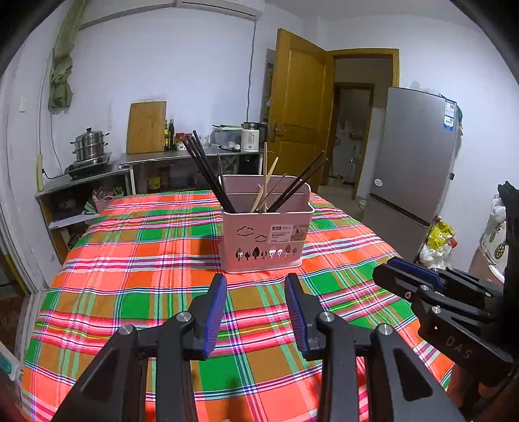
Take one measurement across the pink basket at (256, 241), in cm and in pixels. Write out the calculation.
Actual span ≈ 13.8 cm
Edges: (222, 223), (308, 228)
Apparent span = √((308 − 222)² + (228 − 223)²) = 86 px
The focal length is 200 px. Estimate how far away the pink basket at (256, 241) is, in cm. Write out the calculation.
Depth = focal length × actual span ÷ apparent span = 200 × 13.8 ÷ 86 = 32.1 cm
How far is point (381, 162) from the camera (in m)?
1.058
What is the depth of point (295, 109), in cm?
161.3
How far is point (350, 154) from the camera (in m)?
3.708
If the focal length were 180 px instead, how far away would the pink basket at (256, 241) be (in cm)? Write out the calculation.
Depth = focal length × actual span ÷ apparent span = 180 × 13.8 ÷ 86 = 28.9 cm
